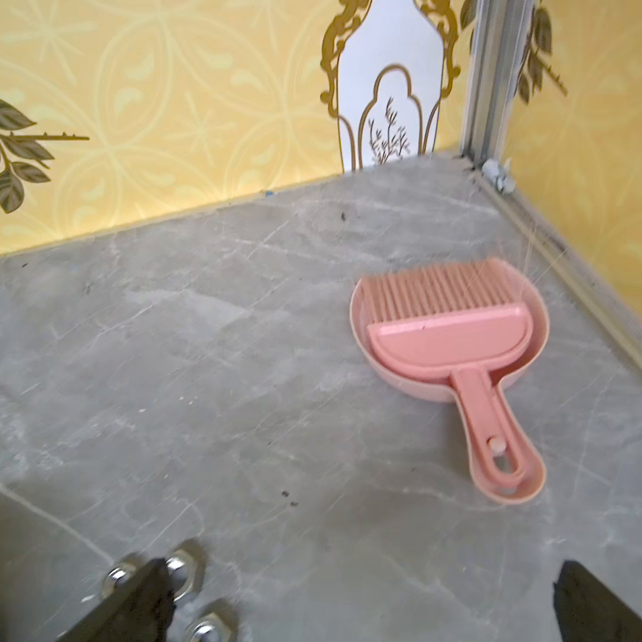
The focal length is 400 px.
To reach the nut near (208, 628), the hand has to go left.
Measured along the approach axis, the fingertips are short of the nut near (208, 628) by 0.07 meters.
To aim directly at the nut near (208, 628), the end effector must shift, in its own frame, down.
